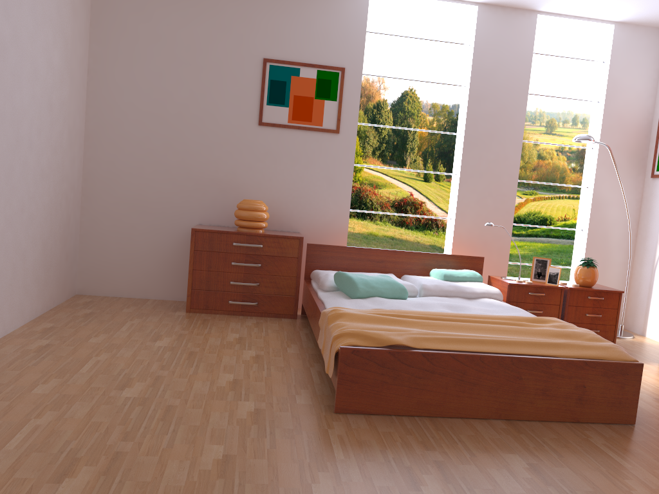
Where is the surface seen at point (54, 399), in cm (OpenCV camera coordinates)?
(-114, 63, 237)

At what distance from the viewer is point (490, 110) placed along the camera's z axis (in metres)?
4.71

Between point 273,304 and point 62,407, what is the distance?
6.77 feet

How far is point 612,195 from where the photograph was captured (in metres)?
4.92

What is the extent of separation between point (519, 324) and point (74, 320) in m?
2.72

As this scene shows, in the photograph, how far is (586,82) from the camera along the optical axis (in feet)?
21.4

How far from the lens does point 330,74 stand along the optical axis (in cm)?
452

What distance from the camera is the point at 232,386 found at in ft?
8.89

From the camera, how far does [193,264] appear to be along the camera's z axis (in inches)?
163

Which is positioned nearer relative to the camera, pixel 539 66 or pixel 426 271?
pixel 426 271

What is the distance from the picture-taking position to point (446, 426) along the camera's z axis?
2.45 meters

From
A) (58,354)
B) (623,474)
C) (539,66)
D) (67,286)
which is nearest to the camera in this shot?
(623,474)

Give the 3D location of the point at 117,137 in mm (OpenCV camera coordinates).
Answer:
(-1624, -836, 4372)

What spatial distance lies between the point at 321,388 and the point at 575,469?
3.83 ft

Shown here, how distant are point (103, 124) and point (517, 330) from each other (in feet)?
10.9

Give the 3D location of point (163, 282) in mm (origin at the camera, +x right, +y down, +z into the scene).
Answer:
(-1314, 278, 4524)

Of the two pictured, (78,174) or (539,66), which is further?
(539,66)

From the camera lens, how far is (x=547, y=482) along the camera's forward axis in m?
2.02

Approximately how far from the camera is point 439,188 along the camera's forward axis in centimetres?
683

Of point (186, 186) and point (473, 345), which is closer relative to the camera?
point (473, 345)

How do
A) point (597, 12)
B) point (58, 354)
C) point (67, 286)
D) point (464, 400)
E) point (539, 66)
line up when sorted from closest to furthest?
point (464, 400)
point (58, 354)
point (67, 286)
point (597, 12)
point (539, 66)

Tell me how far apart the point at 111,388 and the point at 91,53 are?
2833mm

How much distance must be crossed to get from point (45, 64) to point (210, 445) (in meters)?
2.65
